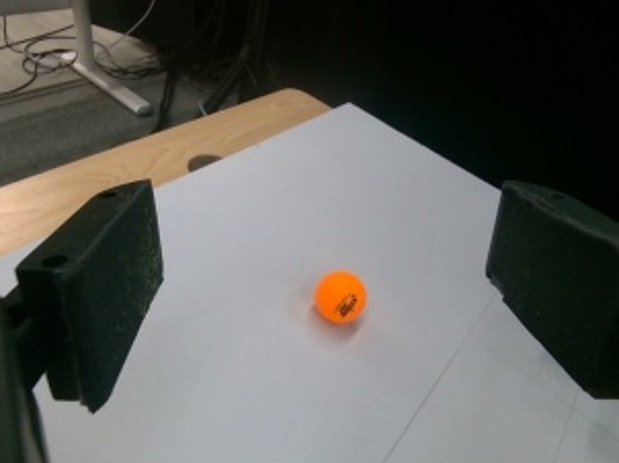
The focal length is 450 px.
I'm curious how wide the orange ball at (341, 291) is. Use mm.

37 mm.

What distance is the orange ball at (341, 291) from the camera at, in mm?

331 mm.

